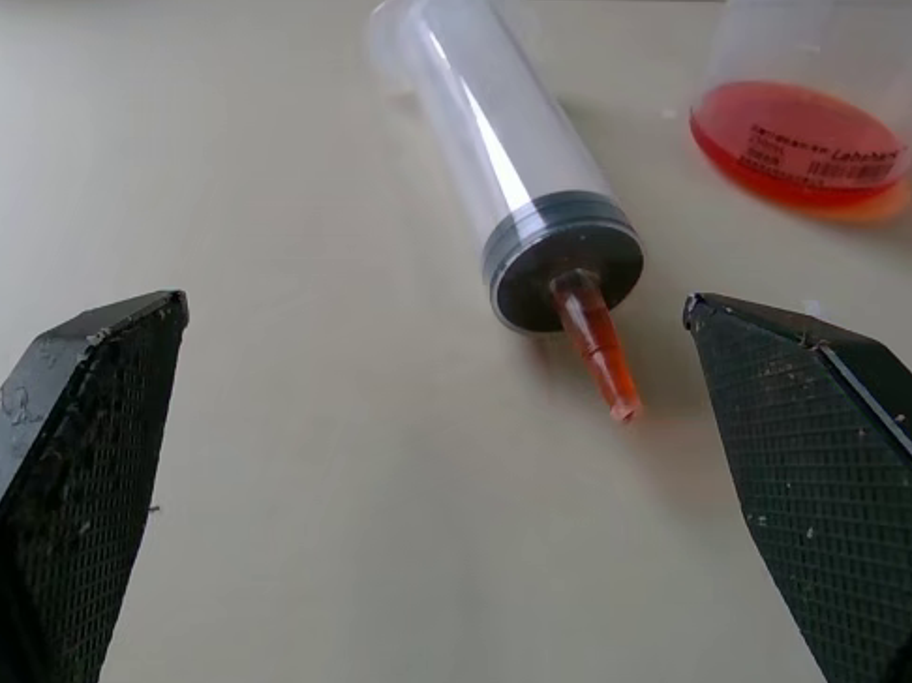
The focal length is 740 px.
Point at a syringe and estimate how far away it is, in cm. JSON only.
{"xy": [563, 259], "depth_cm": 16.5}
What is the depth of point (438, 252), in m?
0.19
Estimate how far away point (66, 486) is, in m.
0.07
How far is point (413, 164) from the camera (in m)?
0.22
